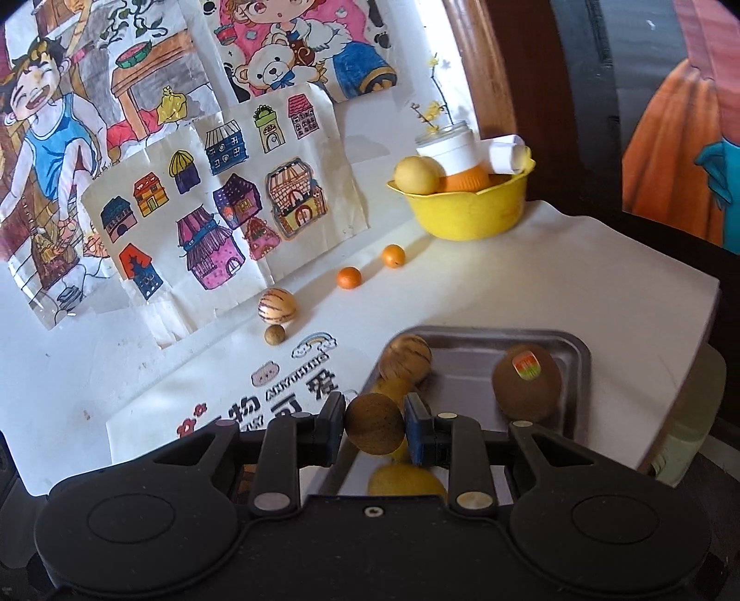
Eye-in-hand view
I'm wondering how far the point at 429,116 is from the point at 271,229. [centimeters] ~28.9 cm
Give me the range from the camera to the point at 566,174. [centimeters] ~57.4 cm
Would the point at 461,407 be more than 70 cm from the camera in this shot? no
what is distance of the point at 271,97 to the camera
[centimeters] ~37.4 cm
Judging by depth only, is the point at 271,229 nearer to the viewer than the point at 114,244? no
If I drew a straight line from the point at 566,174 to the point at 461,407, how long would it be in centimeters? ~56.2 cm
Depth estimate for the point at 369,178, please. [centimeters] ~51.8 cm
